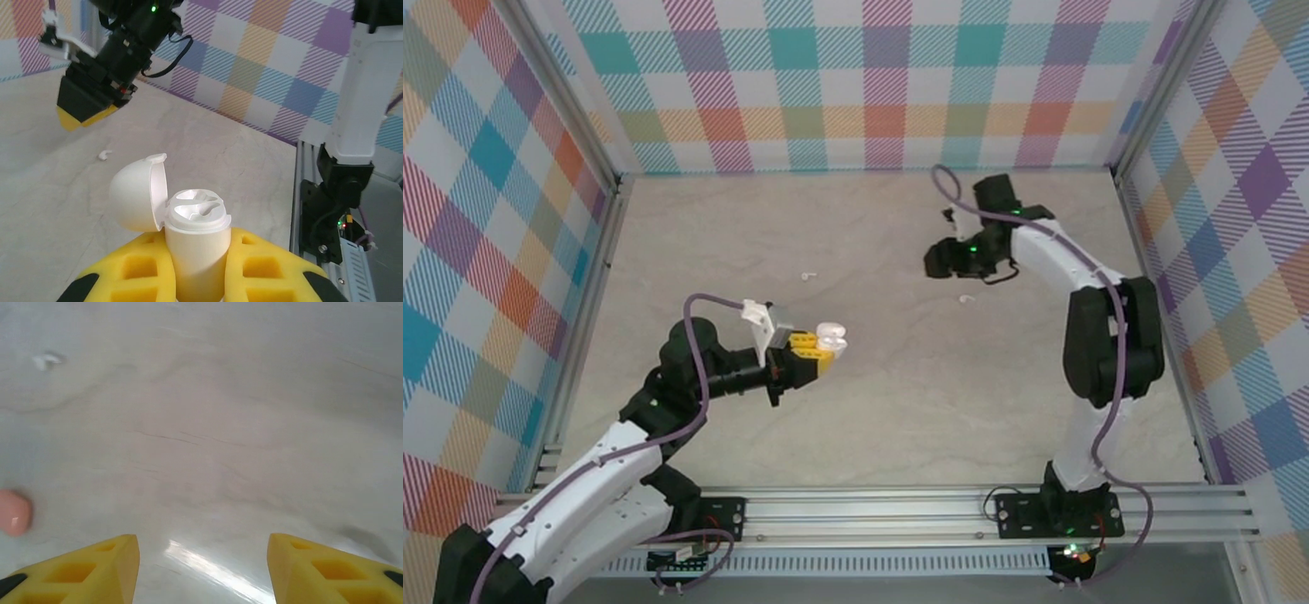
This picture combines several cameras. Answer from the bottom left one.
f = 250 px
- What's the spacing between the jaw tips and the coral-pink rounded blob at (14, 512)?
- 273 mm
